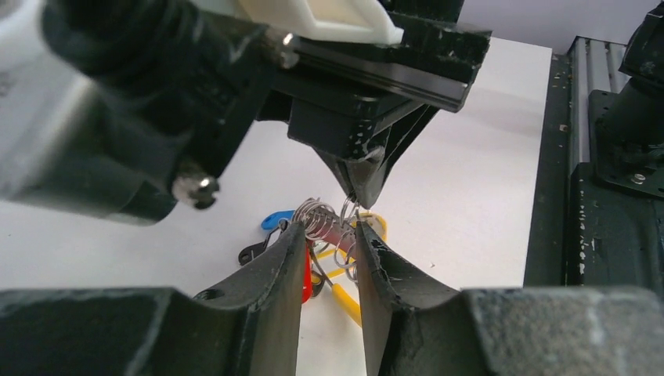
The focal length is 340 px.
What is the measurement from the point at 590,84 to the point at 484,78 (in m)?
0.15

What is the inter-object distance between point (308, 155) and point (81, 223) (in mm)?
222

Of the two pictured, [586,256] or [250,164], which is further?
[250,164]

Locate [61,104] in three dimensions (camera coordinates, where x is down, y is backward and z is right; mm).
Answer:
(-9, -36, -30)

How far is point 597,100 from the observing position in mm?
433

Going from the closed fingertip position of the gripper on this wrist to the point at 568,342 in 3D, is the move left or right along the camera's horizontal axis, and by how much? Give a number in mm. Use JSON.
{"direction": "right", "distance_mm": 23}

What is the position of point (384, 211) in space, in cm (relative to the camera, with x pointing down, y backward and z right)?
(2.0, -31.8, 4.6)

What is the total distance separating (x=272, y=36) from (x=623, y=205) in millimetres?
395

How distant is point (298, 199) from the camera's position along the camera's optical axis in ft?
1.07

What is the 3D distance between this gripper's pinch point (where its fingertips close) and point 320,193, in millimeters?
184

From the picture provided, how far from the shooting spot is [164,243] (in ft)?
0.95

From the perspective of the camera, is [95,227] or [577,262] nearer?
[577,262]

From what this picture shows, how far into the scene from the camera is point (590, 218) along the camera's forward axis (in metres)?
0.31

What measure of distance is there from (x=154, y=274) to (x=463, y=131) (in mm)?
358

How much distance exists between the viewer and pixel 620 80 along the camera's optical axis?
0.49m

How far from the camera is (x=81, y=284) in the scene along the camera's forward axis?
26.2cm

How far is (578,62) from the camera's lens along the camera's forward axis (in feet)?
1.76

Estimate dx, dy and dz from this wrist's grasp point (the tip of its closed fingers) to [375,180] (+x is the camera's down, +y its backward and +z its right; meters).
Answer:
(-0.022, -0.021, 0.023)

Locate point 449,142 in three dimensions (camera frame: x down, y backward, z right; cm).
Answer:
(-5.5, -39.0, 13.3)

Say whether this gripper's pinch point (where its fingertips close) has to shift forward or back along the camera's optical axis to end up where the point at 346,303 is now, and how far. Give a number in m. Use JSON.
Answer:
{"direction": "forward", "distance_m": 0.099}

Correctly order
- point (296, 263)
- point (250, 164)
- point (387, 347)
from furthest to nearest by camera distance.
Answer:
1. point (250, 164)
2. point (296, 263)
3. point (387, 347)

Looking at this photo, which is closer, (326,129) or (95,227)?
(326,129)

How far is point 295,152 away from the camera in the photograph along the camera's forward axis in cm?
37.5

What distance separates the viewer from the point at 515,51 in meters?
0.57

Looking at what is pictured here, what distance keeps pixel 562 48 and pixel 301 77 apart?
0.72 meters

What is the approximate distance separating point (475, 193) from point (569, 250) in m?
0.09

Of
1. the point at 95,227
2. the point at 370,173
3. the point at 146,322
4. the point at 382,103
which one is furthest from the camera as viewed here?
the point at 95,227
